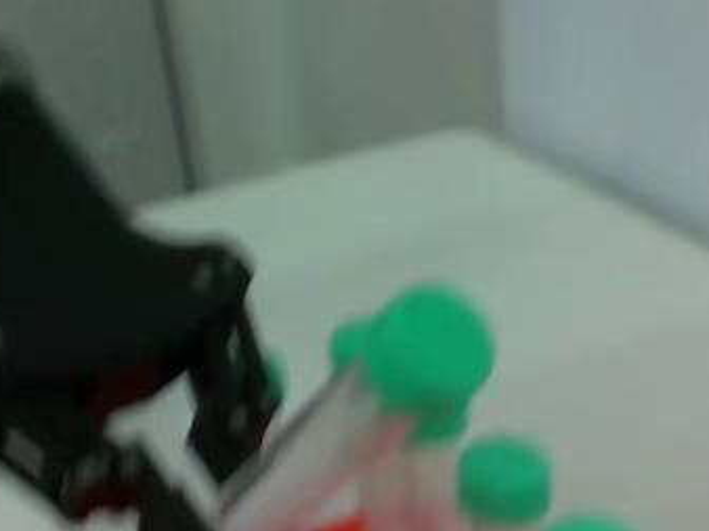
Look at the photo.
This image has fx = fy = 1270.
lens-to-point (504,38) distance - 788 mm
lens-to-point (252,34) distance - 1480 mm
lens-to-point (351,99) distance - 1283 mm
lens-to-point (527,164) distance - 798 mm
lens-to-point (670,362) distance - 574 mm
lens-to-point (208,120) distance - 1738 mm
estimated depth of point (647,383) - 560 mm
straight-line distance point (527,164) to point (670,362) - 250 mm
